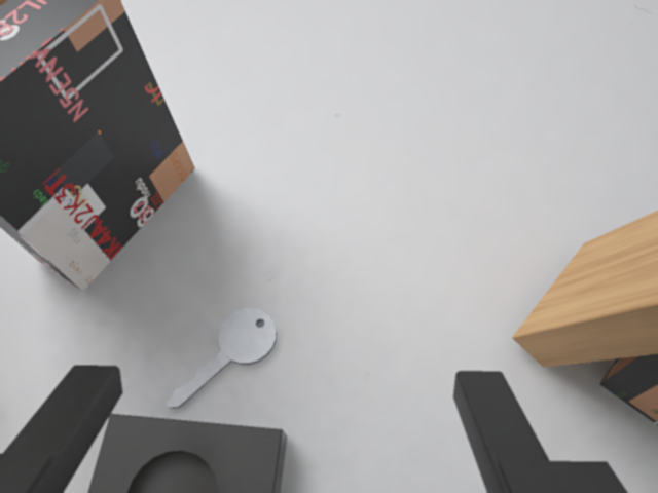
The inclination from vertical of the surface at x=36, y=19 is 90°.
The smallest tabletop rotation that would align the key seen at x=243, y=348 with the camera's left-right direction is 35°.
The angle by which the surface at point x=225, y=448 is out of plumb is 90°.
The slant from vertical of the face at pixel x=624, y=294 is 19°.
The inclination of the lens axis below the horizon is 61°.
